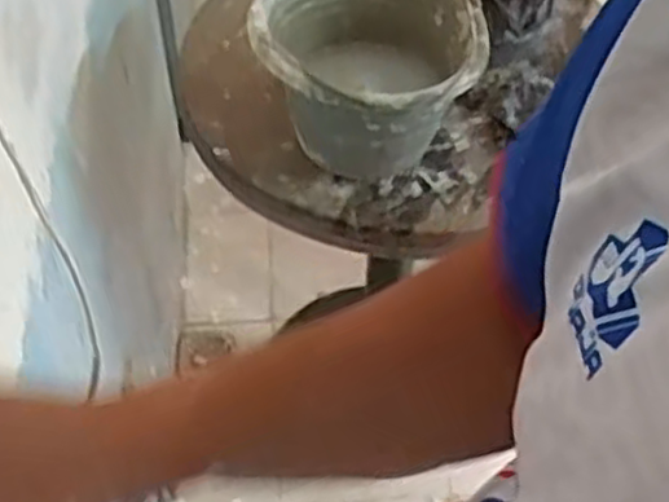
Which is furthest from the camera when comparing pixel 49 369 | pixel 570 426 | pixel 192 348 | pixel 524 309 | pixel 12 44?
pixel 192 348

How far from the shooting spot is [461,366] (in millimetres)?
409

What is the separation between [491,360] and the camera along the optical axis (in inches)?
16.14

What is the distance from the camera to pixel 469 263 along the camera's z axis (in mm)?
453

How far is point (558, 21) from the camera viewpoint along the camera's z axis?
1.29 metres

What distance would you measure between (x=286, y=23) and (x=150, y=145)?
2.323 ft

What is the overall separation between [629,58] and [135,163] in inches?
56.63

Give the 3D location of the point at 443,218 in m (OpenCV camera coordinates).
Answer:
(0.122, -0.036, 1.033)

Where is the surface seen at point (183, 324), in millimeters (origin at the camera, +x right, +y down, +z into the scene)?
(-287, 140, 1780)

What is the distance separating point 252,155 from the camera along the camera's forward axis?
107.1cm

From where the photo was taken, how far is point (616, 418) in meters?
0.23

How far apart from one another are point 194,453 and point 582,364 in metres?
0.17

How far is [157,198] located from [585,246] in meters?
1.56

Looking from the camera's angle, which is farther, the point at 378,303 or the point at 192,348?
the point at 192,348

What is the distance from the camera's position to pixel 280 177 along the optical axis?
104.4 cm

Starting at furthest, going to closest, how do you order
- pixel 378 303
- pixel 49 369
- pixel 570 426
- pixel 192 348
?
pixel 192 348 → pixel 49 369 → pixel 378 303 → pixel 570 426

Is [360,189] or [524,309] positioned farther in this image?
[360,189]

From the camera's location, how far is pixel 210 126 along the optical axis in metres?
1.10

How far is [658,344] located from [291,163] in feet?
2.82

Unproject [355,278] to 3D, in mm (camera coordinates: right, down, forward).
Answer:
(44, 58, 1921)

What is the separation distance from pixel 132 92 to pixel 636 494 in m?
1.43

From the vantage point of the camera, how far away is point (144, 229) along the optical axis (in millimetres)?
1702
